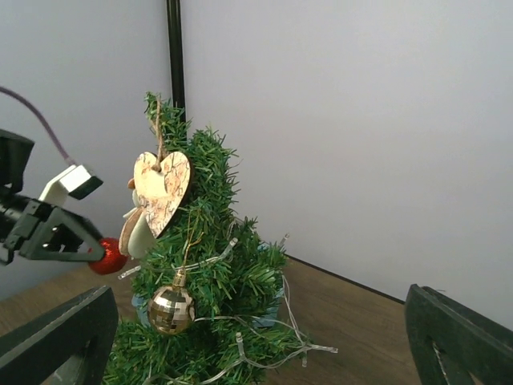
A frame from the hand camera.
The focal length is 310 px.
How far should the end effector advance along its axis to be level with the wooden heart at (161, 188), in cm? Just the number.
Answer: 18.2
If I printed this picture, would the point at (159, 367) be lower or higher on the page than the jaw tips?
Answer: lower
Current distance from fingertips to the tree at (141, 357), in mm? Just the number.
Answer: 274
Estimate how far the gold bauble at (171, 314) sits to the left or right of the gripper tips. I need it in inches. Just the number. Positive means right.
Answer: -2.5
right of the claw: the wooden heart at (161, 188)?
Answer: no
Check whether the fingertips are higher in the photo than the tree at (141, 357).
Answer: yes
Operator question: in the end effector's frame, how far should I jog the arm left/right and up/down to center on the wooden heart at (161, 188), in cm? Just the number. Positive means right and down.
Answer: -8.8, 4.4
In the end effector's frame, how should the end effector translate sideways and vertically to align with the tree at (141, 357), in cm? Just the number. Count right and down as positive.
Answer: -11.6, 20.7
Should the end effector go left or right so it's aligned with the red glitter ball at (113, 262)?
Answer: left
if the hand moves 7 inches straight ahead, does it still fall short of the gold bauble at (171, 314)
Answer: no
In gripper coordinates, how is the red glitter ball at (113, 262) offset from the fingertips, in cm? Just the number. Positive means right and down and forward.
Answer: -18.5, 17.7, 24.7
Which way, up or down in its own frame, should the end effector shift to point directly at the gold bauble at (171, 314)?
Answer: down
